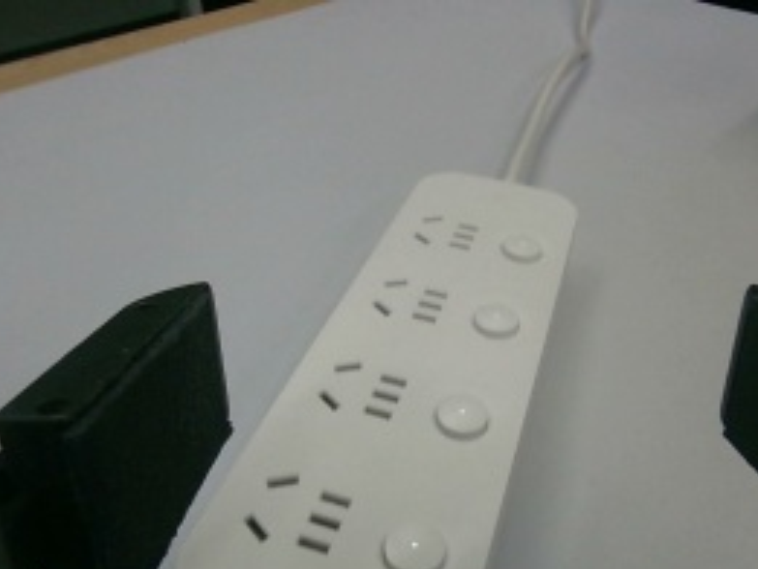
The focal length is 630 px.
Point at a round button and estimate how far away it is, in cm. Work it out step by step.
Pixel: (413, 544)
Opposite edges: (384, 553), (445, 553)
Size in the image = 445 − 384 = 61 px
Actual size ≈ 1.4 cm
Distance from the camera = focal length × actual size / size in the image = 630 × 1.4 / 61 = 14.5 cm
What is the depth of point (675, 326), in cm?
25.0
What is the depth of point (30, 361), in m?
0.221
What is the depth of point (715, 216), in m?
0.314
